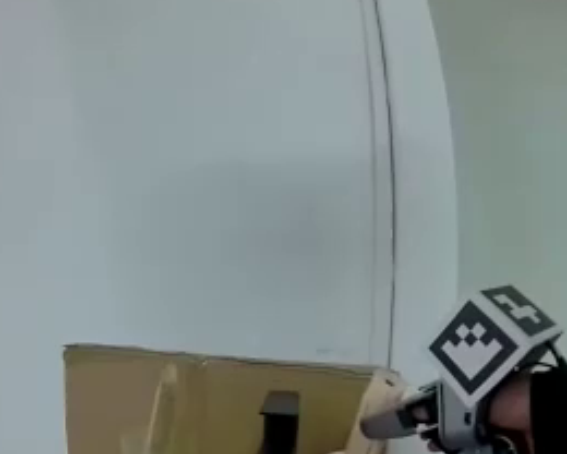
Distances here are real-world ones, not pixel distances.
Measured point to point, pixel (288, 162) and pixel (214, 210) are 5.9 inches apart.
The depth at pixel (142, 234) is 22.8 inches.
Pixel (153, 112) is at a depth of 25.4 inches.
